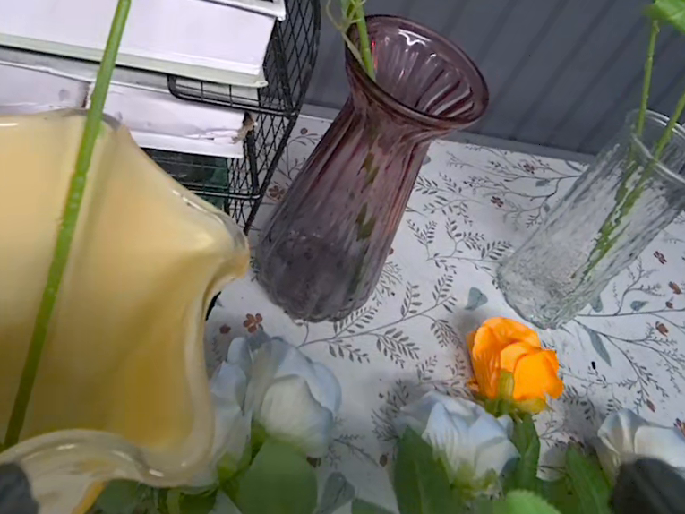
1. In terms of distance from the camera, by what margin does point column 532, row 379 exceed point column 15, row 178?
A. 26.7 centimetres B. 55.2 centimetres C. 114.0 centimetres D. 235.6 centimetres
A.
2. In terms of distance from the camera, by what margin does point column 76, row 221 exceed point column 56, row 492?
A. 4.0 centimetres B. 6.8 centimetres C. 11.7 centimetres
B.
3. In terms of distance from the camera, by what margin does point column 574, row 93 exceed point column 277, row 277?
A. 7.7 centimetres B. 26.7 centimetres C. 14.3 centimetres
B.
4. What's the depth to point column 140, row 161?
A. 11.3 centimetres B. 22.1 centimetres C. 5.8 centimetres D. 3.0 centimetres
B.
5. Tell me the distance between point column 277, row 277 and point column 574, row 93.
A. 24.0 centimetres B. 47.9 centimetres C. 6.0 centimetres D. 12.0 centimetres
B.
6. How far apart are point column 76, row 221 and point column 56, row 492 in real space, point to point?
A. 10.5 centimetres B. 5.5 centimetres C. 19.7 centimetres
A.
